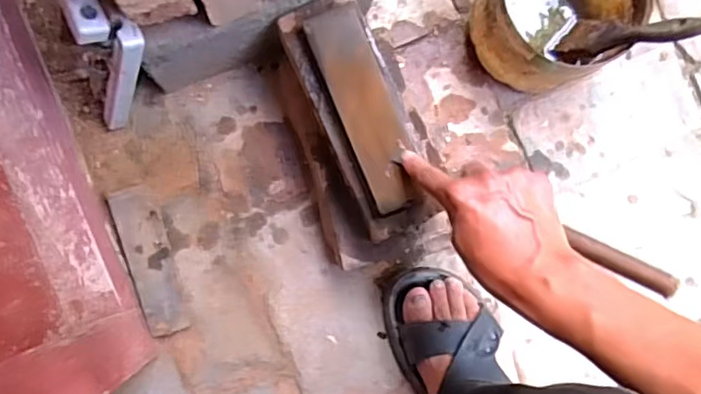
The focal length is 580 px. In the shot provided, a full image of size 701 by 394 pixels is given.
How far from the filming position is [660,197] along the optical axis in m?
0.709

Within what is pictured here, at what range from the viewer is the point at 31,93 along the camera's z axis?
58.9cm

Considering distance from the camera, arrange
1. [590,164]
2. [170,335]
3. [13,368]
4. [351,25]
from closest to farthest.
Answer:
[13,368] < [351,25] < [170,335] < [590,164]

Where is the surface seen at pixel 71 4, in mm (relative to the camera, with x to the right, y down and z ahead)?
(-224, -154, 465)

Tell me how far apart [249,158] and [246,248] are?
0.101 m

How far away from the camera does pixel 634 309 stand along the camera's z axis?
38.9 centimetres

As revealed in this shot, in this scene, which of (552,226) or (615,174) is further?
(615,174)

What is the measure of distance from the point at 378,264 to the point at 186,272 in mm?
216

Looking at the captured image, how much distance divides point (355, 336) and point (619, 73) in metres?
0.444

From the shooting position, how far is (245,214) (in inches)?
25.93

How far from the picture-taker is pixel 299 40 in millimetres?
570

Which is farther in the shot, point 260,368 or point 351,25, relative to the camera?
point 260,368

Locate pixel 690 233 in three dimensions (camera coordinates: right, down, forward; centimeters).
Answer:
(40.2, 4.4, 71.1)

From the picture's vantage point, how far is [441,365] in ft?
2.008

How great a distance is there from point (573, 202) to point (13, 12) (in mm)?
664

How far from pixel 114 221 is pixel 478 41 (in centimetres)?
44.9

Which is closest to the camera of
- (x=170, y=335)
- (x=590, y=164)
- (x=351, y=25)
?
(x=351, y=25)

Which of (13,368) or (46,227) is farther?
(46,227)

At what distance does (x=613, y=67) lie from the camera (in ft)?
2.349

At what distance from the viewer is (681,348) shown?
0.361 meters

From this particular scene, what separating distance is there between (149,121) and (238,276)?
0.202 m

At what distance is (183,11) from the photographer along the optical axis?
1.659 ft

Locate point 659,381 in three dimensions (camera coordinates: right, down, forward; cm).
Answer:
(18.6, 11.1, 35.8)
